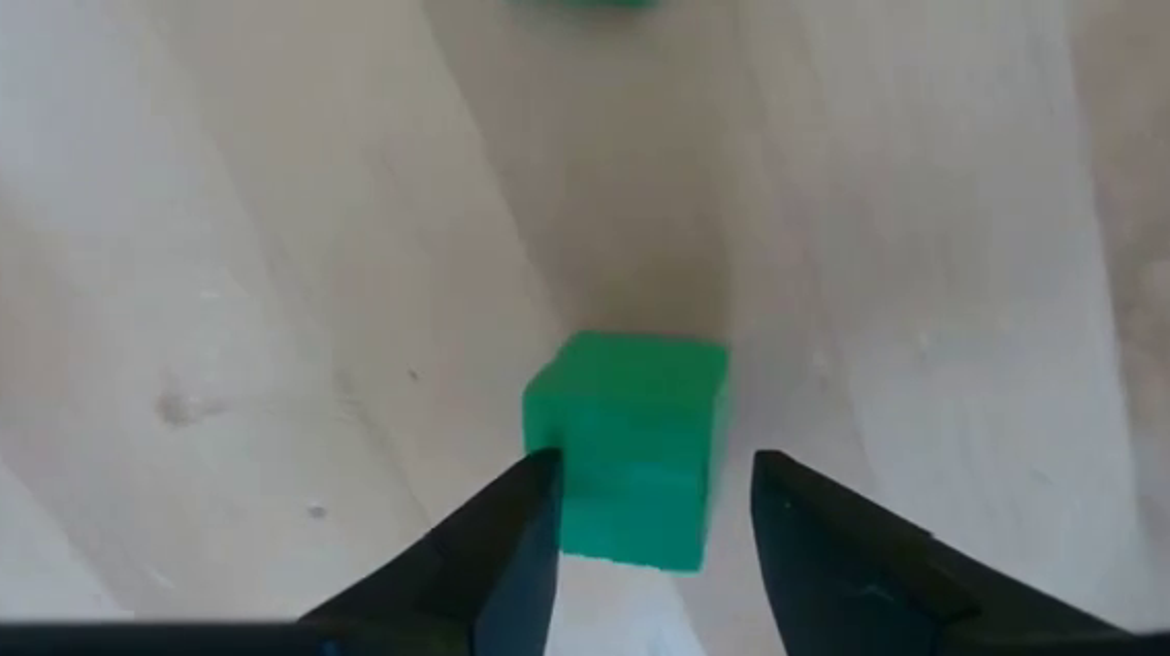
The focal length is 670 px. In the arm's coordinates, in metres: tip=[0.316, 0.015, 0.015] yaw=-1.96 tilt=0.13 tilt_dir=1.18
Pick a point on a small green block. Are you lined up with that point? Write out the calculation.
Small green block: pixel (626, 442)
Spot straight below the gripper: (658, 479)
Offset right in the picture ≈ -0.005 m
Offset up in the picture ≈ 0.007 m
Picture right, in the arm's axes = (cos(yaw), sin(yaw)) = (cos(-1.96), sin(-1.96)) = (-0.379, -0.925)
Picture up, in the arm's axes = (-sin(yaw), cos(yaw)) = (0.925, -0.379)
Move = offset right × picture right + offset up × picture up = -0.005 × (-0.379, -0.925) + 0.007 × (0.925, -0.379) = (0.008, 0.002) m
Target = tip + move = (0.316, 0.015) + (0.008, 0.002) = (0.324, 0.017) m
Distance to move = √(0.008² + 0.002²) = 0.008 m
Lined up (within 0.02 m)? 0.008 < 0.02, so yes
